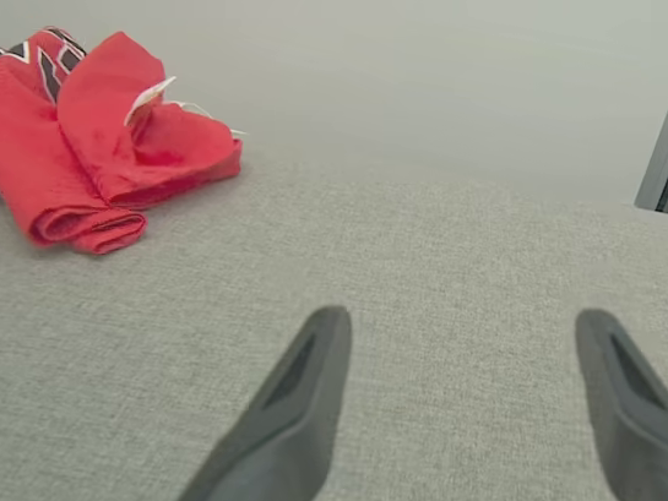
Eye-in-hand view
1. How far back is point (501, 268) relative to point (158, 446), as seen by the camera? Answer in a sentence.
It's 9.2cm deeper.
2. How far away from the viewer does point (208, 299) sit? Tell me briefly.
28.0cm or so.
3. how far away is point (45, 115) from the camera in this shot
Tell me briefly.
Estimated at 37.0cm.
